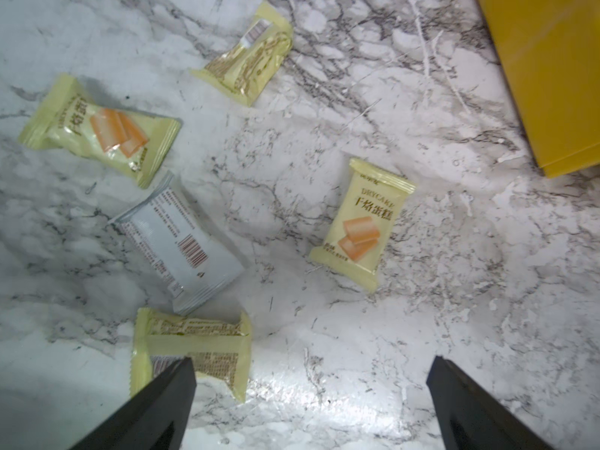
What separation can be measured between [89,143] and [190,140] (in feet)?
0.204

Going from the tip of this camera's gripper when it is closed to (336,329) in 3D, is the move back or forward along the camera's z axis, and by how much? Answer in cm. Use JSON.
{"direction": "forward", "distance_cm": 9.1}

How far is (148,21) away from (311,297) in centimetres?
25.0

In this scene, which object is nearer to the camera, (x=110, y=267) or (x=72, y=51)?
(x=110, y=267)

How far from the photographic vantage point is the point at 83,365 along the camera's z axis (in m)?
0.175

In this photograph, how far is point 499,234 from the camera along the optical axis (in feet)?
0.660

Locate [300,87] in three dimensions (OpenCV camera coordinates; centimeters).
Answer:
(0.1, -10.8, 21.3)

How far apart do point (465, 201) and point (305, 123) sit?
0.145 metres

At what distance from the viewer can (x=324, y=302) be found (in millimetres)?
188

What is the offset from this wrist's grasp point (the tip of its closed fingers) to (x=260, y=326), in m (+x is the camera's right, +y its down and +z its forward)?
(-0.032, 0.018, 0.090)

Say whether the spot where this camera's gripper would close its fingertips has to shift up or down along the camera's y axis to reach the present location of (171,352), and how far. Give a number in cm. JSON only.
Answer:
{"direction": "down", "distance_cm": 2.3}

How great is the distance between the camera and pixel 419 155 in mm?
208

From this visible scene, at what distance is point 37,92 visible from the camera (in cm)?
20.3

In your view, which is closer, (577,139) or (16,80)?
(577,139)

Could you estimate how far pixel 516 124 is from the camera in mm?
216

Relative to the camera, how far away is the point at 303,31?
221 mm

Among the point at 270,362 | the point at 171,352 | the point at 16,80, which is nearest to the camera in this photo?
the point at 171,352

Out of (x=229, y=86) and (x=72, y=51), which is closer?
(x=229, y=86)

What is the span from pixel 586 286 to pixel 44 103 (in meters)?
0.427

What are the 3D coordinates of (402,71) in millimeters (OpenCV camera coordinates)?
(90, -126, 219)

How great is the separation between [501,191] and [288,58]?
0.208m

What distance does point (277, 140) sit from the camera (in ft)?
0.674

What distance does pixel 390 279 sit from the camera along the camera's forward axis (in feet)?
0.633

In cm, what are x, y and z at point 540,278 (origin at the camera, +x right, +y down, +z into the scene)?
(19.6, 4.1, 19.7)

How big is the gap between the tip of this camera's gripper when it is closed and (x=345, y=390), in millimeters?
109

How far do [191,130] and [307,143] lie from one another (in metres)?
0.093

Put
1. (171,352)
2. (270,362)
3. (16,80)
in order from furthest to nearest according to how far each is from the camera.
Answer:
1. (16,80)
2. (270,362)
3. (171,352)
